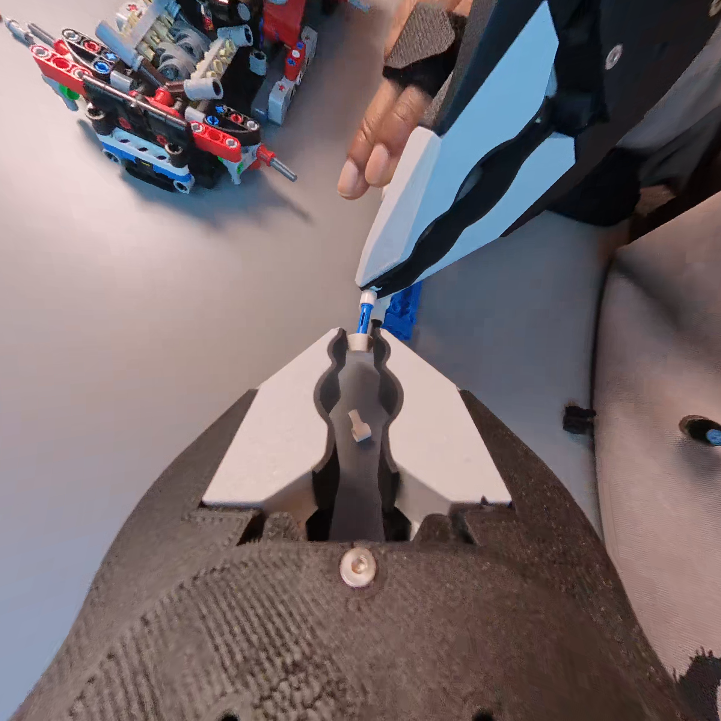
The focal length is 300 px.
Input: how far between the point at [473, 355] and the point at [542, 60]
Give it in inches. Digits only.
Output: 5.3
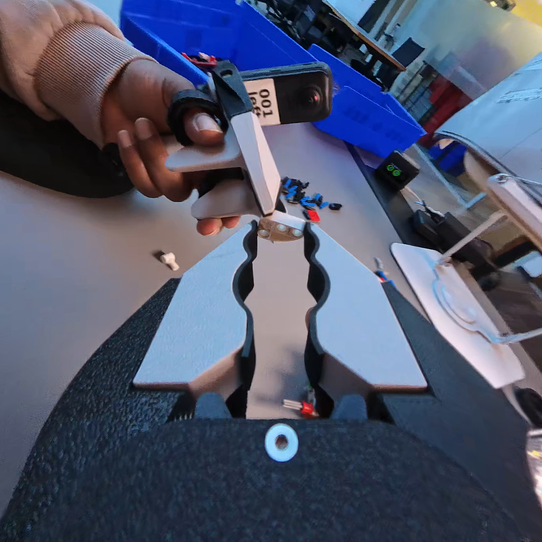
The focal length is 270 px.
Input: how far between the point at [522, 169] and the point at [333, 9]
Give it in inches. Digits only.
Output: 151.4
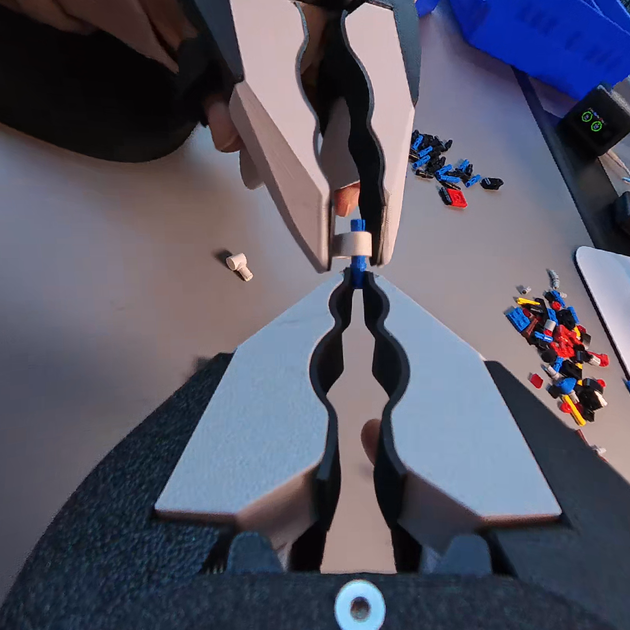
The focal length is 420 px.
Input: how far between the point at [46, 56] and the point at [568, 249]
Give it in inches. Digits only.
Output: 16.9
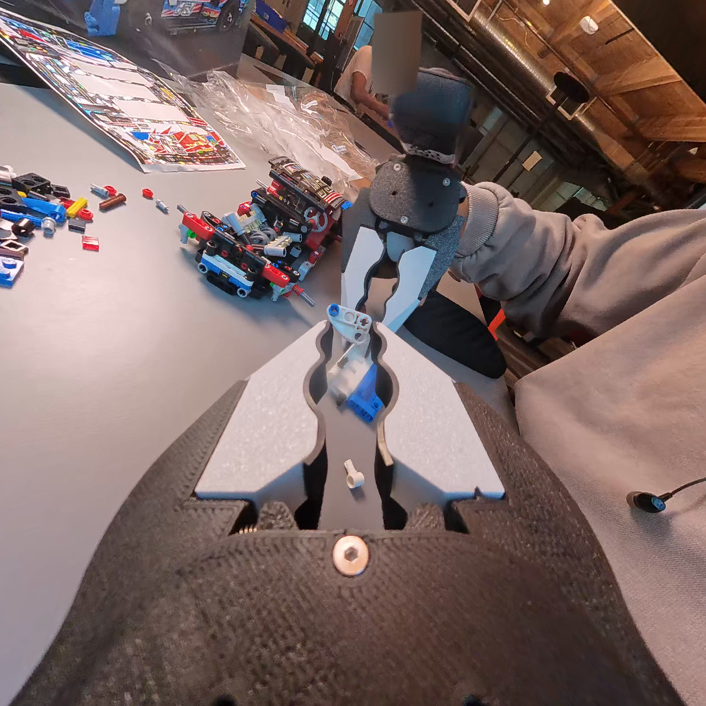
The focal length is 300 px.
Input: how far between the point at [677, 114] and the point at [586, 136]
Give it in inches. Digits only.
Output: 42.5
